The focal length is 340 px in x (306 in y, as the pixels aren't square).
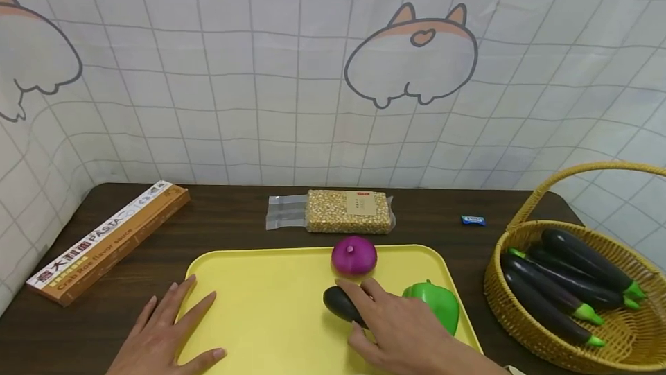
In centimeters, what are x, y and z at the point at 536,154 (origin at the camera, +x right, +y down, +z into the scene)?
(40.8, -7.3, 70.6)

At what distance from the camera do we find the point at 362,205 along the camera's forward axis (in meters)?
0.661

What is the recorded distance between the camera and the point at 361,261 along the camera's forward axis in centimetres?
54.7

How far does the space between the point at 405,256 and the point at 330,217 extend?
152 millimetres

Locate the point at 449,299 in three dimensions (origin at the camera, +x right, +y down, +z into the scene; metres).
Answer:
(0.165, 0.175, 0.494)

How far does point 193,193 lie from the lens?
719 millimetres

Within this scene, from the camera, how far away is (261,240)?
24.79 inches

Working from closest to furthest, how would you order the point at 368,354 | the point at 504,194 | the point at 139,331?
the point at 368,354, the point at 139,331, the point at 504,194

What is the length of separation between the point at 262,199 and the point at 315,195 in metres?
0.118

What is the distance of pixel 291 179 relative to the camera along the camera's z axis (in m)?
0.735

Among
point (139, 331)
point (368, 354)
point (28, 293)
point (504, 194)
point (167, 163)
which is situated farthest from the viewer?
point (504, 194)

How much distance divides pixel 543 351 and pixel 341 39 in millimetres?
568

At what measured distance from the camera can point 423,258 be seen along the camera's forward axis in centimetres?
60.2

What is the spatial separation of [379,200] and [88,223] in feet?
1.771

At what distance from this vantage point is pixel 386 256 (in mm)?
604

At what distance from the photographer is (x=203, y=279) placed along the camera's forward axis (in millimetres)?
546

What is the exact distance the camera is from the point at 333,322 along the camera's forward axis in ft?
1.655

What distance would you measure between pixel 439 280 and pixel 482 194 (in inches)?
10.94

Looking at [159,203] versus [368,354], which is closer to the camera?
[368,354]

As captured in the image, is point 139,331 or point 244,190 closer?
point 139,331

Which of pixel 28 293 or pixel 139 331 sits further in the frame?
pixel 28 293

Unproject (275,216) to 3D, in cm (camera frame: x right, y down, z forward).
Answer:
(-11.1, 6.2, 65.9)

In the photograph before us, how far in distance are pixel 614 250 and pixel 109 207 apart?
89.3 centimetres
